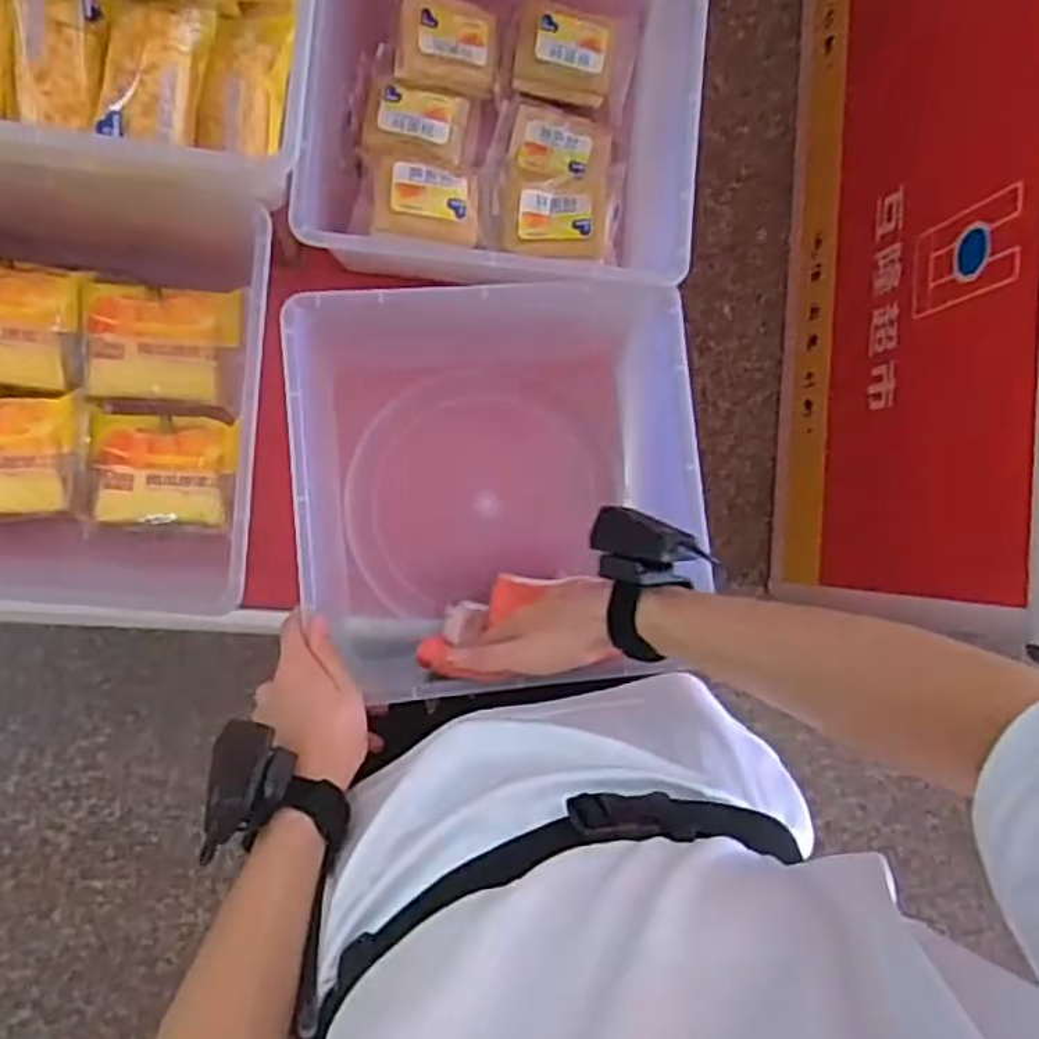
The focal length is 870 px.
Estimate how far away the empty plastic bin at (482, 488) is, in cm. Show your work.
Edge pixels: (293, 494), (704, 494)
Real size ≈ 33.0 cm
Apparent size = 704 - 293 = 411 px
Depth = focal length * real size / apparent size = 870 * 33.0 / 411 = 69.9 cm
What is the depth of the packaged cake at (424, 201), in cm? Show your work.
Edge pixels: (372, 201), (477, 201)
Real size ≈ 8.5 cm
Apparent size = 477 - 372 = 105 px
Depth = focal length * real size / apparent size = 870 * 8.5 / 105 = 70.4 cm
